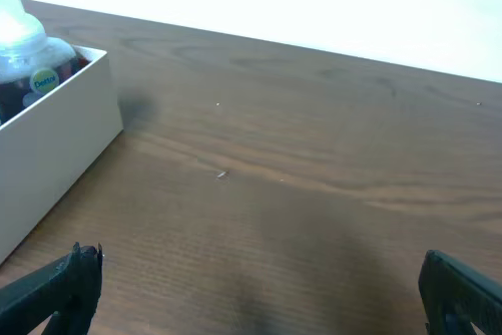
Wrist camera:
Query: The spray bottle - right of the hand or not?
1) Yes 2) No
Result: 2
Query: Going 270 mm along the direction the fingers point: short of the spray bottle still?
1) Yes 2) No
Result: 2
